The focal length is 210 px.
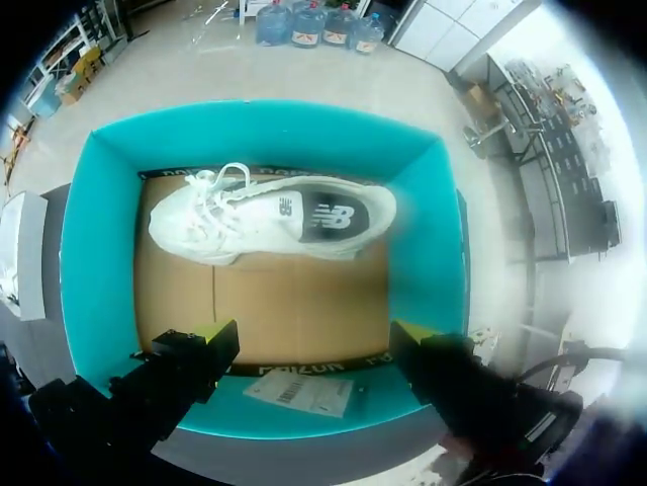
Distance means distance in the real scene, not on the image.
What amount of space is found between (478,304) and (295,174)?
5.726 feet

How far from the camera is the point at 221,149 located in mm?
215

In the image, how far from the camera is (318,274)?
0.952ft

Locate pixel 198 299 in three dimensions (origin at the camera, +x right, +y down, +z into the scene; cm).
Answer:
(-16.0, 7.3, 25.3)

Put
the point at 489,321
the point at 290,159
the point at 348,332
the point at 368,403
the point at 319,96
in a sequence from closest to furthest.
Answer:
the point at 368,403 → the point at 290,159 → the point at 348,332 → the point at 319,96 → the point at 489,321

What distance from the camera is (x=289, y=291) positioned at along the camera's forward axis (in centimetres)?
28.1

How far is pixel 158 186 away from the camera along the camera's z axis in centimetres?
25.2

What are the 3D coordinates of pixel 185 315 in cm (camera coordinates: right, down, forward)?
(-18.2, 9.7, 24.6)

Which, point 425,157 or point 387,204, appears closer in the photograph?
point 387,204

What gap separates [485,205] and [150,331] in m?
2.170

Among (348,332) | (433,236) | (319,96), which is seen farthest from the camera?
(319,96)

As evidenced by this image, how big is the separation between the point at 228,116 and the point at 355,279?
25.7 cm

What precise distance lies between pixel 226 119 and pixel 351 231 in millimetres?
185

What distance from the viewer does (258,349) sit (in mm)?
263

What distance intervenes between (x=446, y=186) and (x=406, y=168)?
8.0 cm

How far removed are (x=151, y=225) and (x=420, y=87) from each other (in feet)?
7.486

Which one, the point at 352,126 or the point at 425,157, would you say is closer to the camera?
the point at 352,126

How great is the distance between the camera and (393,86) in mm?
1363

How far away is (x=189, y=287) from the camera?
0.252 m

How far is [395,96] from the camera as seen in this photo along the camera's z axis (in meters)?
1.344

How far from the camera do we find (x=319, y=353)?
27.7 centimetres

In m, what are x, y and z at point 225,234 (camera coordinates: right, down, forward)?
(-0.087, -0.011, 0.193)

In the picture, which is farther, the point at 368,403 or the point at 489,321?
the point at 489,321
